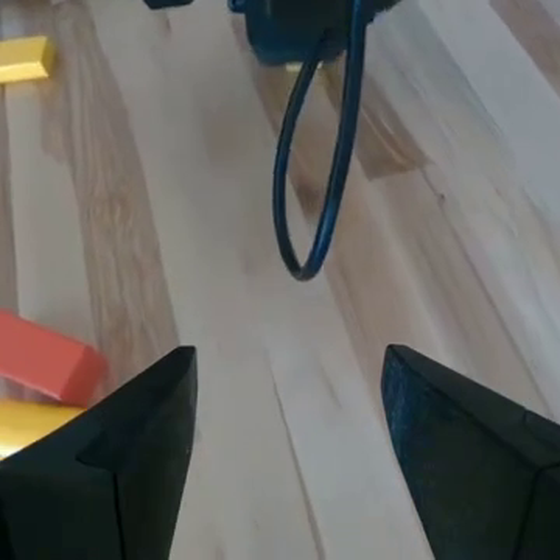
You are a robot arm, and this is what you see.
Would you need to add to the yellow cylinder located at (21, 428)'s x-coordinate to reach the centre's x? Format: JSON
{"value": "yes"}
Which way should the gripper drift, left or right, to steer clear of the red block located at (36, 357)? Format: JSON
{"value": "right"}
